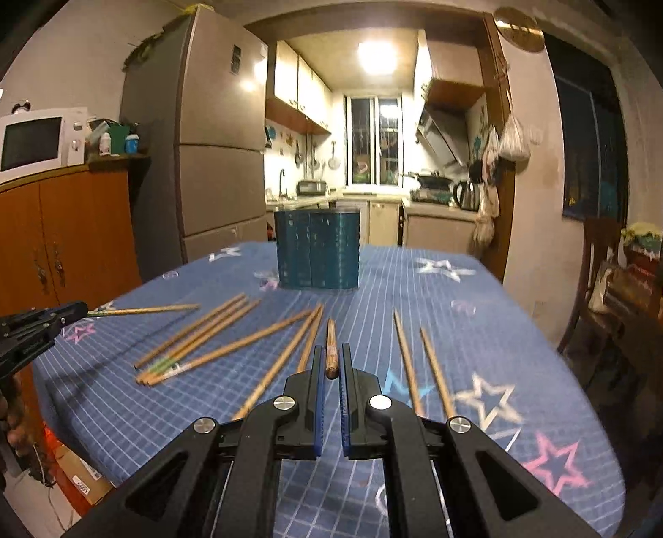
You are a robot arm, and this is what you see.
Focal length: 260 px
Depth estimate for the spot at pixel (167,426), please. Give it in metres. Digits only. 0.157
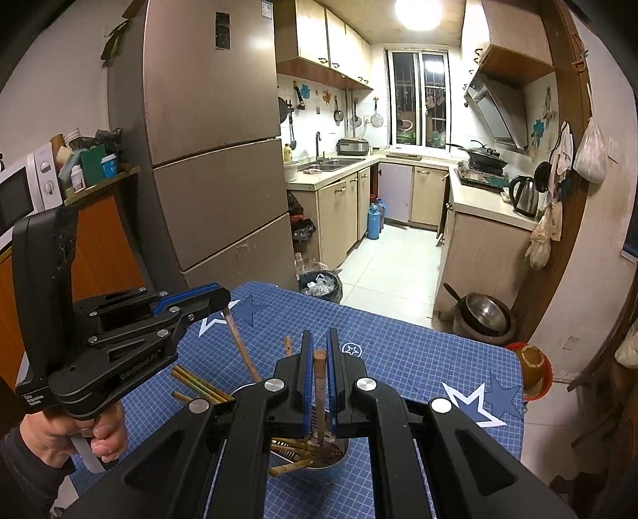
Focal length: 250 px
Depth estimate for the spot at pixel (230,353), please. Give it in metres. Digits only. 0.488
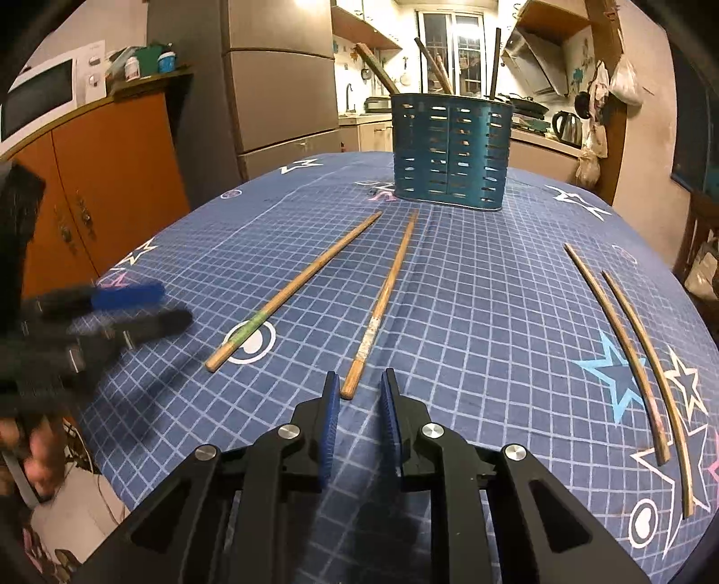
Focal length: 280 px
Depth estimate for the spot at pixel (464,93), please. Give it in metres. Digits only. 2.339
